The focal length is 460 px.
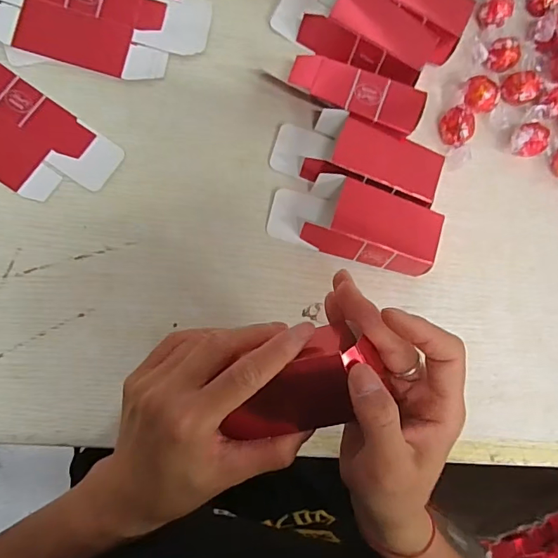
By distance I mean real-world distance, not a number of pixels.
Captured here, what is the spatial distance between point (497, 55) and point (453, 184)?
0.12 meters

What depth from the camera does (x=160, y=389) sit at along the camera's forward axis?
0.25 metres

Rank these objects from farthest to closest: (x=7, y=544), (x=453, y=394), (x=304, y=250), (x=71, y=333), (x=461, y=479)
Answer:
(x=461, y=479) > (x=304, y=250) > (x=71, y=333) > (x=7, y=544) > (x=453, y=394)

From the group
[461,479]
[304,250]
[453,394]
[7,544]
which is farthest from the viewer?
[461,479]

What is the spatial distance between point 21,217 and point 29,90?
4.17 inches

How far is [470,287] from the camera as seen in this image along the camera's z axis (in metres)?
0.42

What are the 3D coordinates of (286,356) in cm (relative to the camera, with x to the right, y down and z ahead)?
(0.4, 4.1, 24.1)

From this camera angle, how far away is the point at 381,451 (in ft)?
0.72

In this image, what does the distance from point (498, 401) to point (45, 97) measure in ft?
1.53

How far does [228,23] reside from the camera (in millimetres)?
415

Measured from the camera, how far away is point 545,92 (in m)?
0.44

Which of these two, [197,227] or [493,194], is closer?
[197,227]

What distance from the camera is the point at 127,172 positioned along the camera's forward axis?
38.7cm

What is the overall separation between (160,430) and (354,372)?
10.7 centimetres

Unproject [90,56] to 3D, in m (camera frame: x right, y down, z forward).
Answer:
(-0.157, -0.184, 0.392)

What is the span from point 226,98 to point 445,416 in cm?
31.2

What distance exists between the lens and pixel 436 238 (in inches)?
14.95

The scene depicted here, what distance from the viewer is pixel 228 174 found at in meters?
0.40

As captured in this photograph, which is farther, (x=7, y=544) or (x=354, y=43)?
(x=354, y=43)

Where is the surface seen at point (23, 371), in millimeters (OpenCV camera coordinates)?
(-199, 73, 354)

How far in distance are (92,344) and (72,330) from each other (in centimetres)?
1.9

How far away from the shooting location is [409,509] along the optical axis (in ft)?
0.79

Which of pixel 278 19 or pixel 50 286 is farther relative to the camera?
pixel 278 19
